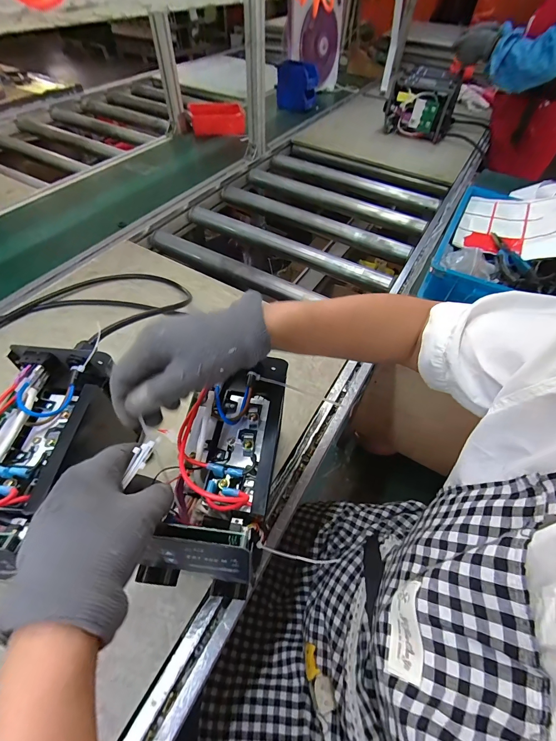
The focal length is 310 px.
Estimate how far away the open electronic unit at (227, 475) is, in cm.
30.8
